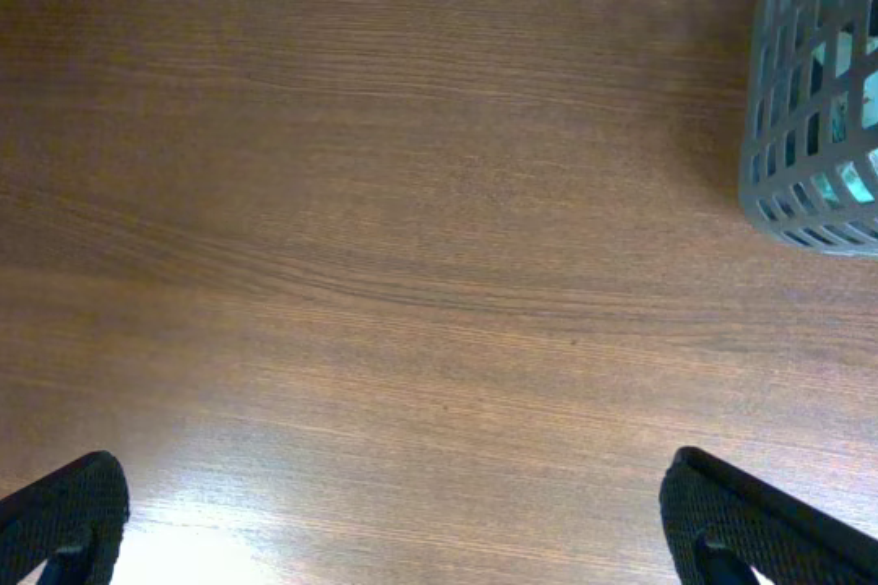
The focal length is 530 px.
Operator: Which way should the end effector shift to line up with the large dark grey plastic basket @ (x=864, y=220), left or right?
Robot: Right
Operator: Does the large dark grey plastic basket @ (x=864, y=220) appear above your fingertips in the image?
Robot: Yes
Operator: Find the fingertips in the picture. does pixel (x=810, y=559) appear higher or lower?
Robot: Lower
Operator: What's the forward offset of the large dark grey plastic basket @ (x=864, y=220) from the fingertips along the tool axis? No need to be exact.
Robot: 0.17 meters
